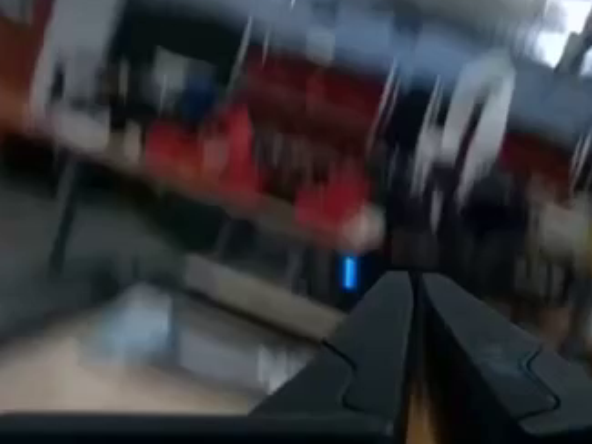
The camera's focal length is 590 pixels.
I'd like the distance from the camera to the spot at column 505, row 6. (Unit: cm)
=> roughly 353.2 centimeters
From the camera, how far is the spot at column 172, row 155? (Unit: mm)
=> roughly 2507 millimeters
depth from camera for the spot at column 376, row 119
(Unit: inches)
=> roughly 152.6 inches
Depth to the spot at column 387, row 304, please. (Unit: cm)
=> roughly 8.9 centimeters
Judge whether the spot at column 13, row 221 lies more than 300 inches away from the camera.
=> no
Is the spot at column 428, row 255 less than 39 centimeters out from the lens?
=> no
